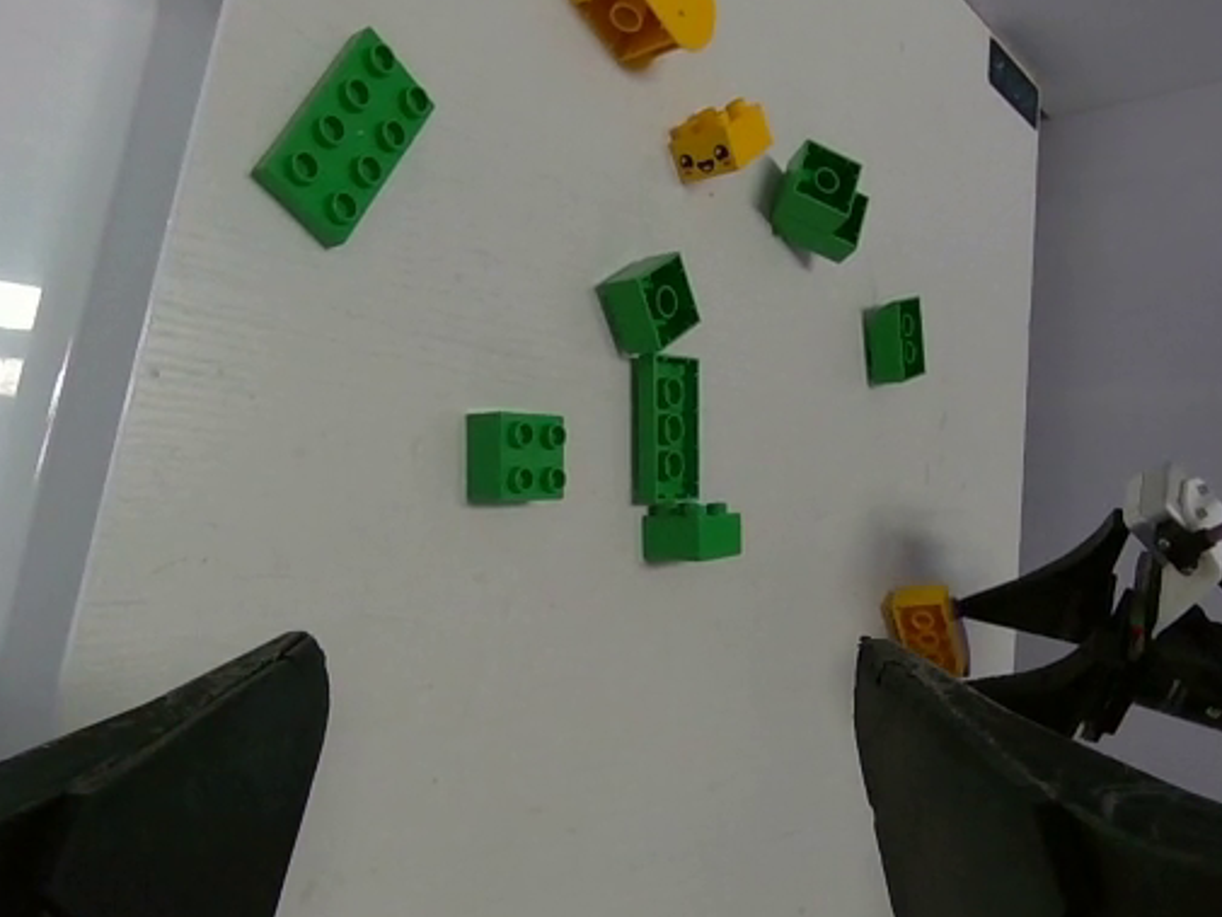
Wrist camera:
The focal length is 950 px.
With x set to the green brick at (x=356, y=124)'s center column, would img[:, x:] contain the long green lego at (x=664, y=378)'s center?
Yes
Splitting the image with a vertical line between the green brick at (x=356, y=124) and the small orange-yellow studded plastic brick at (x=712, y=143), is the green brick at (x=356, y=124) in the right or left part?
Left
